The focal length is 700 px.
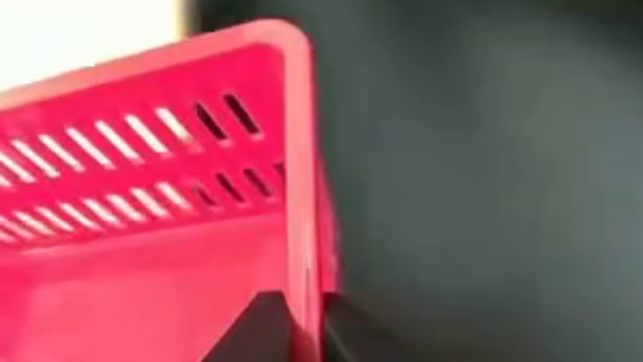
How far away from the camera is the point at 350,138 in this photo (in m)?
0.29

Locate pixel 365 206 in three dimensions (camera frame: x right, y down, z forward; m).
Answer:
(0.016, 0.010, 0.281)

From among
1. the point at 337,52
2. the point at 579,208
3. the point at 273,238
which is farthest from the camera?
the point at 337,52

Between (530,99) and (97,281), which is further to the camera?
(530,99)

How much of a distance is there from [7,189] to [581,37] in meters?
0.21

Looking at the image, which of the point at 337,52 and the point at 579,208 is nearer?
the point at 579,208

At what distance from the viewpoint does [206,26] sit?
0.33 m

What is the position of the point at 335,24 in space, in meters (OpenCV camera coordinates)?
(0.005, -0.068, 0.308)

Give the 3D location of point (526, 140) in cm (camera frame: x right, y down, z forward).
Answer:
(7.4, -1.5, 26.6)

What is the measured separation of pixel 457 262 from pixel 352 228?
0.142 ft

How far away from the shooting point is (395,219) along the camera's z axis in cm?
27.5

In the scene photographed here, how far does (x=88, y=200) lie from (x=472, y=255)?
0.478 feet

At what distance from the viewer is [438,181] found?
10.77 inches

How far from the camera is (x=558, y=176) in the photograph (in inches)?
10.18

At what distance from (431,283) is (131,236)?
4.79 inches

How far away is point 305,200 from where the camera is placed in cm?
10.6

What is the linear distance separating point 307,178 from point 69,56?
0.808 ft

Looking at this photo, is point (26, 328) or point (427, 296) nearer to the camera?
point (26, 328)

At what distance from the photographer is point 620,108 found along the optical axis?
258mm

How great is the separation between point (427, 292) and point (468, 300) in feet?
0.05

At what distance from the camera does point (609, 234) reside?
24.7 cm

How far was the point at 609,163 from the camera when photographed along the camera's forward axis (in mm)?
254

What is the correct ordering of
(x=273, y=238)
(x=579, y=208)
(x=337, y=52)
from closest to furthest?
(x=273, y=238), (x=579, y=208), (x=337, y=52)
